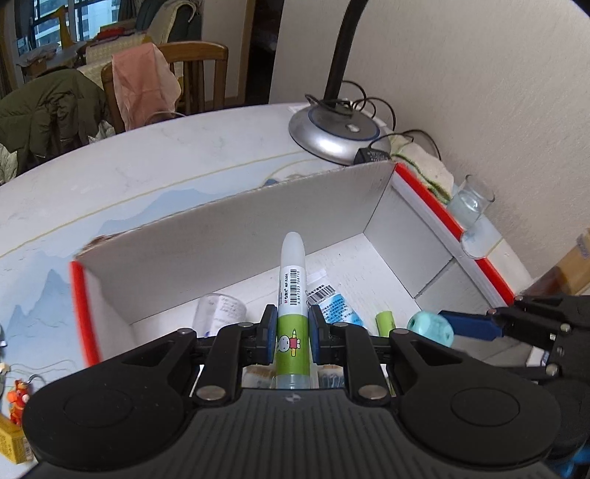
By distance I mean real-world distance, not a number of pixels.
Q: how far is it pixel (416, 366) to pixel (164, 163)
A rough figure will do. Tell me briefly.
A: The distance is about 40 cm.
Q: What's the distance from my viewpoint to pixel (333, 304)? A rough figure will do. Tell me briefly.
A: Pixel (333, 304) sits about 25 cm away.
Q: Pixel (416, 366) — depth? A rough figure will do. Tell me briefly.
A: The depth is 7 cm.
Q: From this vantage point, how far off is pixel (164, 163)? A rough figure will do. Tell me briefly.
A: I'd estimate 36 cm.
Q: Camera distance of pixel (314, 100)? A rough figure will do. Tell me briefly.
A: I'd estimate 45 cm.
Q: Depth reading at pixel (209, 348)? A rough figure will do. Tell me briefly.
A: About 9 cm.
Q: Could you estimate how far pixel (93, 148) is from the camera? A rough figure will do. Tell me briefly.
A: Somewhere near 36 cm.
